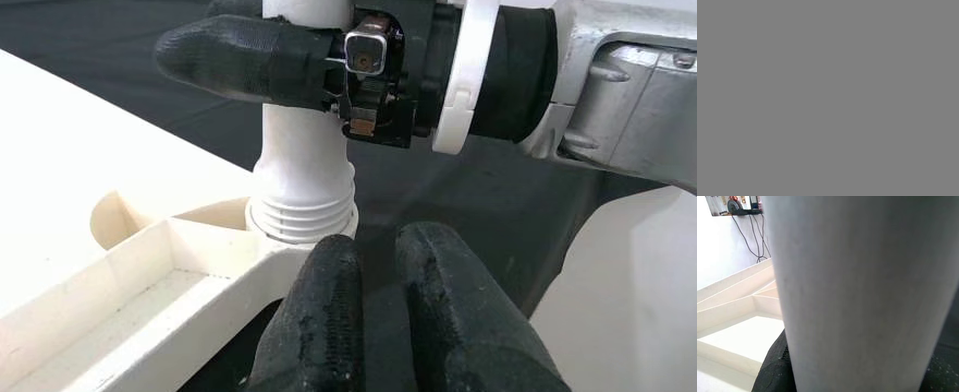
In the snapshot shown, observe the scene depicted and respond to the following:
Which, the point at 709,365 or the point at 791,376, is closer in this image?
the point at 791,376

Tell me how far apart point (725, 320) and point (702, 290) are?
0.352 ft

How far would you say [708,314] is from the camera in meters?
0.312

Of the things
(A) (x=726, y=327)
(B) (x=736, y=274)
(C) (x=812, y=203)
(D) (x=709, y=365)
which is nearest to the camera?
(C) (x=812, y=203)

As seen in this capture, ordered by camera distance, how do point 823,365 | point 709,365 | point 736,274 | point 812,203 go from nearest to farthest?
point 812,203, point 823,365, point 709,365, point 736,274

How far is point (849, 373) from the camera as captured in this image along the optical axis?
5.6 cm

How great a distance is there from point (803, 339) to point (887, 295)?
0.031m

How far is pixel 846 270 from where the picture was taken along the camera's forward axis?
0.042 metres

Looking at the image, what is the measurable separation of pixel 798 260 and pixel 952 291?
0.047m

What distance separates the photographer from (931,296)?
4.6 centimetres

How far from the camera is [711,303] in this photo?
1.151ft

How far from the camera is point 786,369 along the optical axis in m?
0.063

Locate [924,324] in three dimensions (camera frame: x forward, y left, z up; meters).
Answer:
(0.050, -0.030, -0.010)

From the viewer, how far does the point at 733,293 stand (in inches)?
15.33

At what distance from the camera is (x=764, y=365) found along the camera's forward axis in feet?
0.211

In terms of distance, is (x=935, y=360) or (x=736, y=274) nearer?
(x=935, y=360)

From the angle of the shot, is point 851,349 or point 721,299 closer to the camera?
point 851,349

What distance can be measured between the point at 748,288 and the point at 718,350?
0.738 feet

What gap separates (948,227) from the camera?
38mm

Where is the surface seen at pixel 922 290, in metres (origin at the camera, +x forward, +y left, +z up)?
(0.044, -0.025, 0.001)

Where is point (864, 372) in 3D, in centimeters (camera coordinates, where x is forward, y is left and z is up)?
(5.6, -1.2, -2.7)

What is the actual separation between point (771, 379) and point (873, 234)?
0.059 metres
